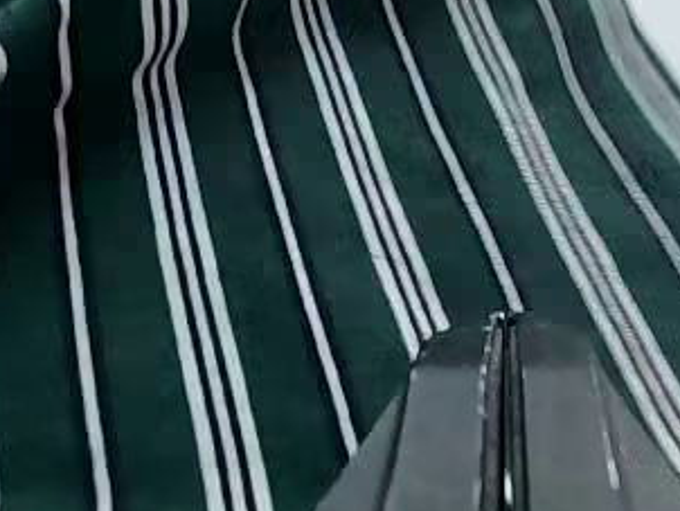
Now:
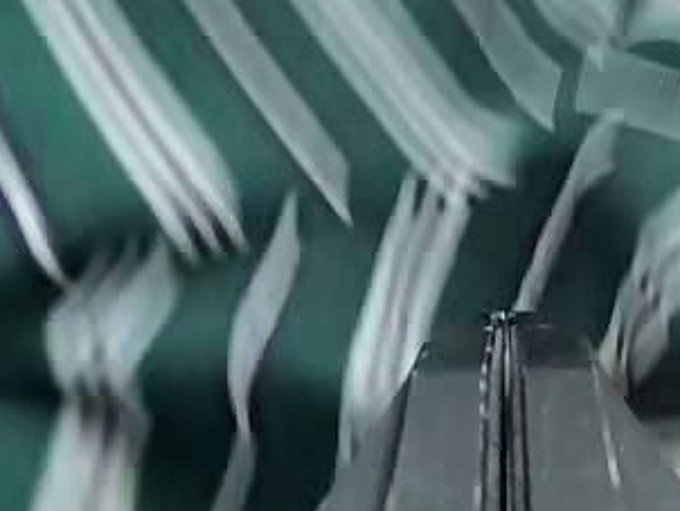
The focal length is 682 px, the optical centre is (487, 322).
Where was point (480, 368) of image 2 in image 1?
on the gripper
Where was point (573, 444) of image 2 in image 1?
on the gripper
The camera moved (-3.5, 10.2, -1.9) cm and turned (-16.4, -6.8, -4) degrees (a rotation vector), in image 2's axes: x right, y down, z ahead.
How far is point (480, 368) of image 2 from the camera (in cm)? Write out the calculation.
Match in image 1: it moves with the camera, so can't triangulate
Depth by eye ≈ 7.2 cm
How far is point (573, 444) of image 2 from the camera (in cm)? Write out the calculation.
Match in image 1: it moves with the camera, so can't triangulate
Depth by eye ≈ 6.1 cm
